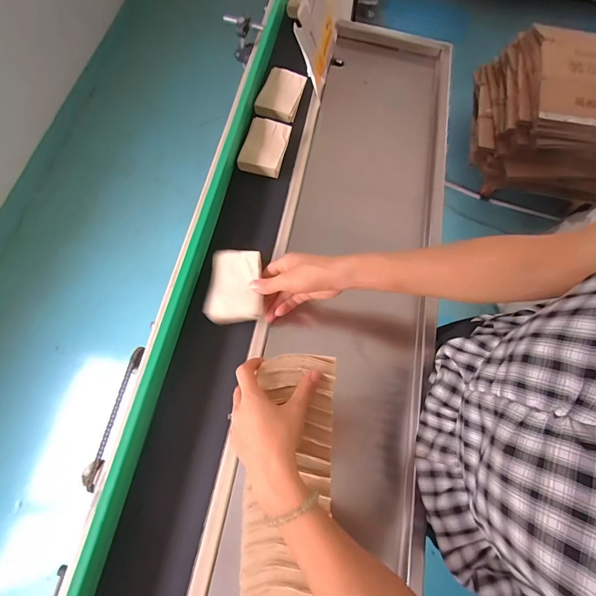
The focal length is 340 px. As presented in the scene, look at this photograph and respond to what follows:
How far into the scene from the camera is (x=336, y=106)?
78.1 centimetres

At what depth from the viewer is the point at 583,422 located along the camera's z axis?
0.698ft

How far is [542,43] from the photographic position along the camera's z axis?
137.8cm

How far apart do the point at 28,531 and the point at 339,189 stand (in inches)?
65.35

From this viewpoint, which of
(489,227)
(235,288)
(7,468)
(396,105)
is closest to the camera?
(235,288)

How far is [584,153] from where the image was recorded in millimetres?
1341

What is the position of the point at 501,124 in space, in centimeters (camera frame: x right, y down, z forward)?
(90.1, -76.6, 150.7)

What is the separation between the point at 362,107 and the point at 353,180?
180 mm

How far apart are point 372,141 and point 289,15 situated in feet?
1.104

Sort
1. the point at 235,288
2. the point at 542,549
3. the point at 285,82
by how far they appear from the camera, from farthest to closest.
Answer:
the point at 285,82 > the point at 235,288 > the point at 542,549

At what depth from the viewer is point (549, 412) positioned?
8.97 inches

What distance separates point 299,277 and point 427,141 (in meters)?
0.658

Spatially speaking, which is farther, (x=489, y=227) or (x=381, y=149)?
(x=489, y=227)

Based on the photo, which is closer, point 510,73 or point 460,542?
point 460,542

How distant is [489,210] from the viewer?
5.572ft

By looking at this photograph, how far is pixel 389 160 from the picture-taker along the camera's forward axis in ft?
2.933

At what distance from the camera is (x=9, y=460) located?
136.3cm

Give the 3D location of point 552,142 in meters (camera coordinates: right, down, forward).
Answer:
(0.995, -0.608, 1.334)

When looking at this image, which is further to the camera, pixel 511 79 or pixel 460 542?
pixel 511 79

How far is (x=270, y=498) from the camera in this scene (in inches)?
12.22

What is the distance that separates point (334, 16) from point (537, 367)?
81.8 cm

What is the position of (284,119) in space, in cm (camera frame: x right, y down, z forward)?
(-2.6, -34.6, 66.1)
